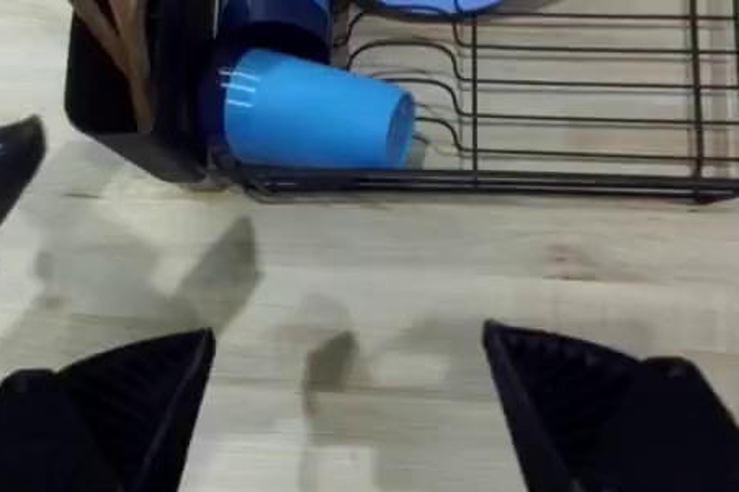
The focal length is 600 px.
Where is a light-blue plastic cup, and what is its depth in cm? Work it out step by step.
Location: (313, 115)
Opposite edges: (219, 105), (414, 115)
Size in the image = √((414 - 219)² + (115 - 105)²) = 195 px
True size ≈ 11.9 cm
Distance from the camera = focal length · true size / size in the image = 600 · 11.9 / 195 = 36.6 cm
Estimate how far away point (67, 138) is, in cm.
46.8
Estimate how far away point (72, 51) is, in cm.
34.3
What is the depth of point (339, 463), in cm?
42.3
